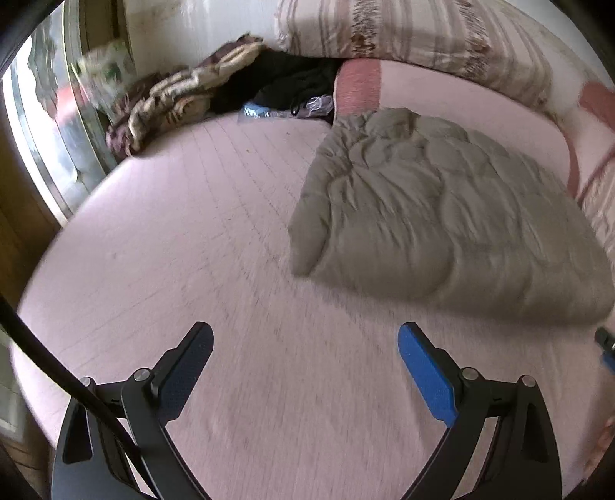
distance from camera to the point at <364, 184> - 0.191 metres
the point at <132, 190> distance from viewpoint - 0.363 metres
distance from camera to the point at <431, 145> - 0.225 metres
the point at <445, 338> camera distance - 0.191 metres
